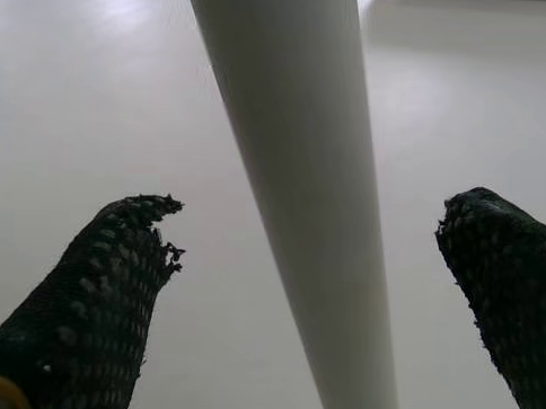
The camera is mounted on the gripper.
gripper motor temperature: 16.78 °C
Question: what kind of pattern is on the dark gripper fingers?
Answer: lighter spots or bumps

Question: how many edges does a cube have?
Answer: 12 edges

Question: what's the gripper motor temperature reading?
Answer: 16.78 °C

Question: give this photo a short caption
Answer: a smooth white pole between two worn gripper fingers.

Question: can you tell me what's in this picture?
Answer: a long pale cylindrical pole runs down the middle in front of a plain whitish surface, with a dark, frayed gripper finger on each side.

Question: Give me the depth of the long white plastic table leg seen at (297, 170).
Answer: 72 mm

